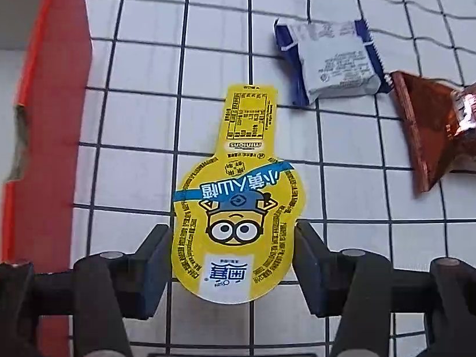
Suppose the yellow minion snack pouch and the blue-and-white packet located at (x=332, y=60) were shifted, keeping their distances from the camera, so it looked straight through both. Which would be in front, the yellow minion snack pouch or the blue-and-white packet located at (x=332, y=60)?
(A) the blue-and-white packet
(B) the yellow minion snack pouch
Answer: B
With equal real widths, which would appear narrower in the image: the yellow minion snack pouch or the brown foil packet located at (x=456, y=121)?
(A) the brown foil packet
(B) the yellow minion snack pouch
Answer: A
From the camera's viewpoint, on which side of the yellow minion snack pouch is the brown foil packet located at (x=456, y=121) located: right or left?
(A) right
(B) left
Answer: A
If the camera pans steadily, which direction, left or right, makes the blue-and-white packet located at (x=332, y=60) drop out of view soonest?
(A) right
(B) left
Answer: B
If the brown foil packet located at (x=456, y=121) were moved halfway toward the yellow minion snack pouch, would it then be right of the yellow minion snack pouch in the camera's view?
(A) no
(B) yes
Answer: B
To retreat from the red box located at (x=52, y=104), should a gripper at the image's centre head right or left in the picture?
(A) right
(B) left
Answer: A
